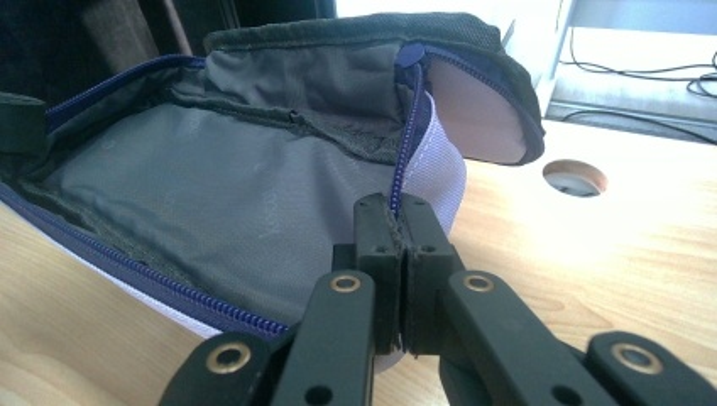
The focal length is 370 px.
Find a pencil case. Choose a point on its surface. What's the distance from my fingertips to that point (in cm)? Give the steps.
Where the fingertips would meet: pixel (386, 224), depth ≈ 11.2 cm
Pencil case: pixel (193, 173), depth ≈ 18.2 cm
Forward = object depth − fingertip depth = 18.2 − 11.2 = 7.0 cm
Right of the fingertips ≈ -9.1 cm
Down from the fingertips ≈ -2.1 cm
Total distance = √(forward² + right² + down²) = √(7.0² + (-9.1)² + (-2.1)²) = 11.7 cm
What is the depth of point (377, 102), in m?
0.183
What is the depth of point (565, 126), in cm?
35.7
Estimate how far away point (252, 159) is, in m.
0.184
